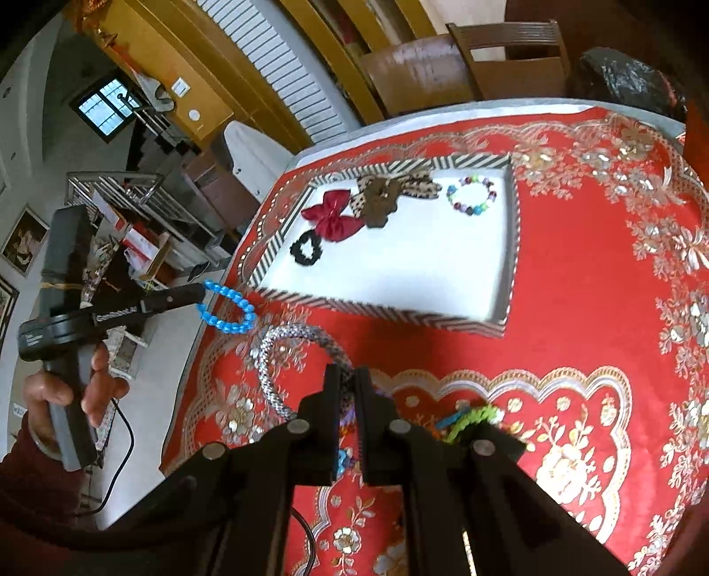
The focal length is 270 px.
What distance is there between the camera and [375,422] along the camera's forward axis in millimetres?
83

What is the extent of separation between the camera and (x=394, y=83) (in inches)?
28.27

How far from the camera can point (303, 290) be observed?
0.36 metres

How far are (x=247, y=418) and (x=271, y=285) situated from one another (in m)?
0.20

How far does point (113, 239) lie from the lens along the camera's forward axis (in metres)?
2.58

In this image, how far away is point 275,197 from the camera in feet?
1.86

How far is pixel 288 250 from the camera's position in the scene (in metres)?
0.42

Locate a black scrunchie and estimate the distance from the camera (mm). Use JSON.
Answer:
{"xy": [306, 248], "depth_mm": 399}

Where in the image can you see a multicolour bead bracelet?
(472,195)

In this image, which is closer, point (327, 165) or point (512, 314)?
point (512, 314)

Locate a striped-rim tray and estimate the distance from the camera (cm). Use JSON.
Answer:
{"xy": [377, 307], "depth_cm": 24.6}

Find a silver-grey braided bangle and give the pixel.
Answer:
(284, 355)

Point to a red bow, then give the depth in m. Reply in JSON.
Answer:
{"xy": [333, 215], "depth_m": 0.378}

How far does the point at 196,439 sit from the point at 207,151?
3.399ft

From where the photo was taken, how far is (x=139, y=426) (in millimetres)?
1814

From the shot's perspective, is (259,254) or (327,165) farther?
(327,165)

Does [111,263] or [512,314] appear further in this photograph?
[111,263]

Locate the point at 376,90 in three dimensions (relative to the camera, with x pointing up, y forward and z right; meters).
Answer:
(0.829, 0.812, 0.134)

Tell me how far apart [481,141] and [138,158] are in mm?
4652

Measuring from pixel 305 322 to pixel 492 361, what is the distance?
0.22m

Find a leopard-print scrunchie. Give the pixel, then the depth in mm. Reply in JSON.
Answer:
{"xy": [390, 195], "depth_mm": 338}

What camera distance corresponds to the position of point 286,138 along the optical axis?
3.477 feet

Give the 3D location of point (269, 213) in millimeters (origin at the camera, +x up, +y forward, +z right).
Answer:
(189, 538, -155)
